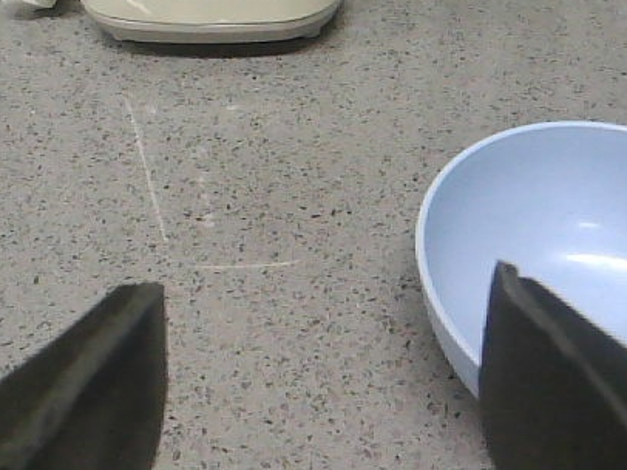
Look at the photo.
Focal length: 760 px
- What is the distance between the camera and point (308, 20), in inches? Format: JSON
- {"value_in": 15.7}
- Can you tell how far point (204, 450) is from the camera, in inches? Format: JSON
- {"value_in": 10.5}
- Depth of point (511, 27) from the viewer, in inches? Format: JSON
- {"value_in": 17.1}
